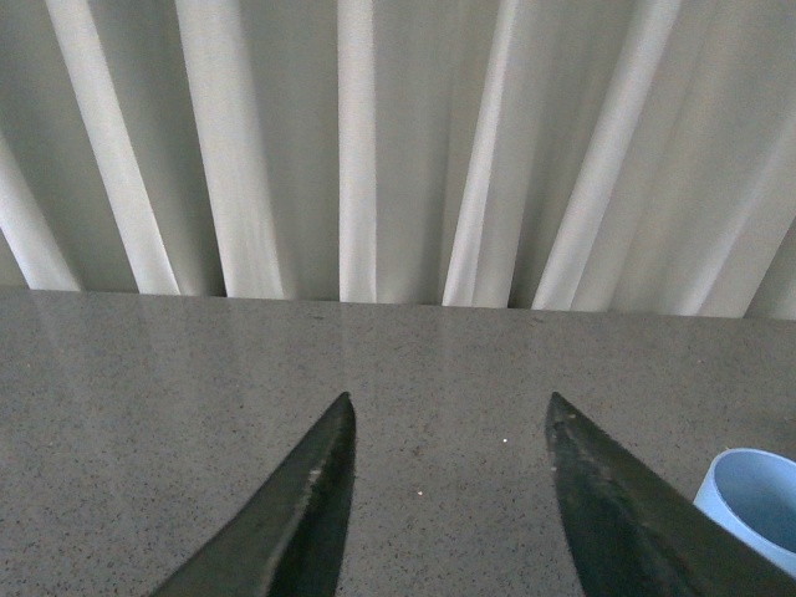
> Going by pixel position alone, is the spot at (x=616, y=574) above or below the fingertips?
below
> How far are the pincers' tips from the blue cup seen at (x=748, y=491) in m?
0.331
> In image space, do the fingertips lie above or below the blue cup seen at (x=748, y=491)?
above
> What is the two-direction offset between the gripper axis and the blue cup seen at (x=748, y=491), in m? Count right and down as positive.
(0.223, 0.199)
